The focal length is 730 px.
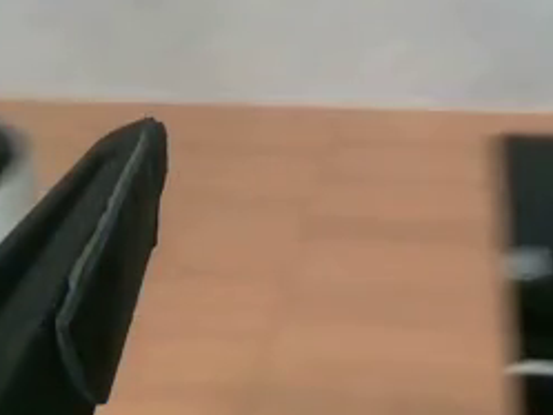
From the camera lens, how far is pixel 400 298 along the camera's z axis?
0.592 meters

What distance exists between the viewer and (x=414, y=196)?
0.698 meters

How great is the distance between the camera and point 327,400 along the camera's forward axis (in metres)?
0.523

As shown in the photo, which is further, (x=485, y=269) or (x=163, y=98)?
(x=163, y=98)

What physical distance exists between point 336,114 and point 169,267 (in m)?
0.285

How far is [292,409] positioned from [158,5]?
48.3 cm

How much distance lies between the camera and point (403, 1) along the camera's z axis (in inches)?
29.09

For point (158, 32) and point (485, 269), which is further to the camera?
point (158, 32)

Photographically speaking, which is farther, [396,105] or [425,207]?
[396,105]

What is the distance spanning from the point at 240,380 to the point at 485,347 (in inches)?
7.21

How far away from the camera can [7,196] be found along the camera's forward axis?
46.1 centimetres

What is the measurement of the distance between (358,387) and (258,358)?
0.080 metres

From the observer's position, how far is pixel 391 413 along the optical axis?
50.9 centimetres

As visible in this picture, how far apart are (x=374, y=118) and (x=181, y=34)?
9.26 inches

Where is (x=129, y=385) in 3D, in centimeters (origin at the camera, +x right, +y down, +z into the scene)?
(-10.2, 12.6, 55.3)

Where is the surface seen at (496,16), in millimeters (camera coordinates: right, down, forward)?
(229, -200, 728)

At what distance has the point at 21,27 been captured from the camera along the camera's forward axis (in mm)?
940

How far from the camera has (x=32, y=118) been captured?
2.926 feet

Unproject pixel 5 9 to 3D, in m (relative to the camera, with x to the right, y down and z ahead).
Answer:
(-0.331, -0.247, 0.947)

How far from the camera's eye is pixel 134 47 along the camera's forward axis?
0.863 m

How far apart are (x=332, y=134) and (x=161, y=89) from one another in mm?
273
